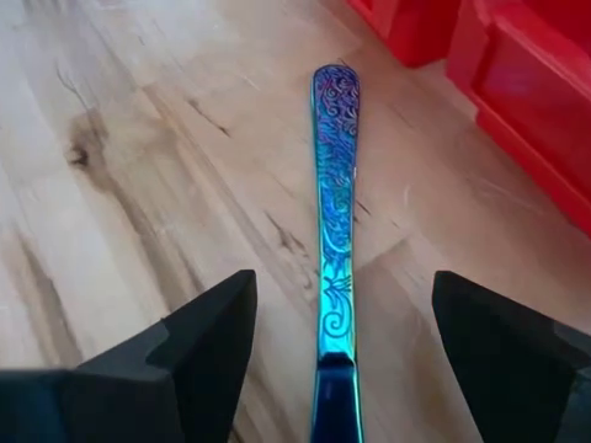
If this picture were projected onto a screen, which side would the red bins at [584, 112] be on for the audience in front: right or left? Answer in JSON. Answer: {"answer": "right"}
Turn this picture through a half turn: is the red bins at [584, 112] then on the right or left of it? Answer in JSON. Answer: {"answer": "left"}
